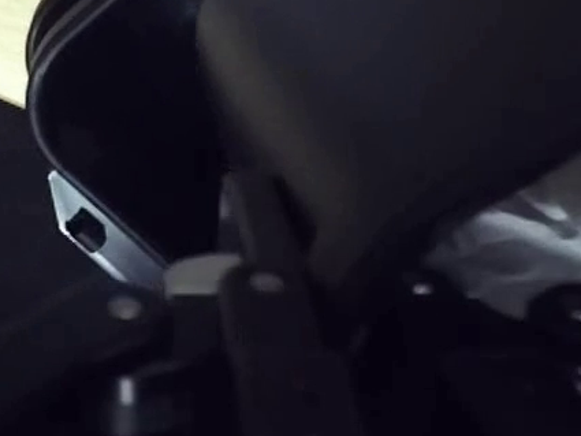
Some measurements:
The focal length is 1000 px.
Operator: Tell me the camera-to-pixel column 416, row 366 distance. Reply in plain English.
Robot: 12.0 centimetres, roughly.
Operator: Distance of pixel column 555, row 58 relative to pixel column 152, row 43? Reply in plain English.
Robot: They're about 25.3 centimetres apart.
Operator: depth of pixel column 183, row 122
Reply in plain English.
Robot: 38.7 centimetres.
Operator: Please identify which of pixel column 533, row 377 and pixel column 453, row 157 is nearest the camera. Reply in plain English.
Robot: Pixel column 533, row 377 sits closer.
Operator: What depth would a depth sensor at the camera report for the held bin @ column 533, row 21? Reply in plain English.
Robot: Somewhere near 14.5 centimetres.
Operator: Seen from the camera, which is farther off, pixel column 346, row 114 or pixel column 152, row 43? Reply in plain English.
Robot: Pixel column 152, row 43, by depth.
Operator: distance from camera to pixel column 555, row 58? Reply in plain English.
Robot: About 13.7 centimetres from the camera.
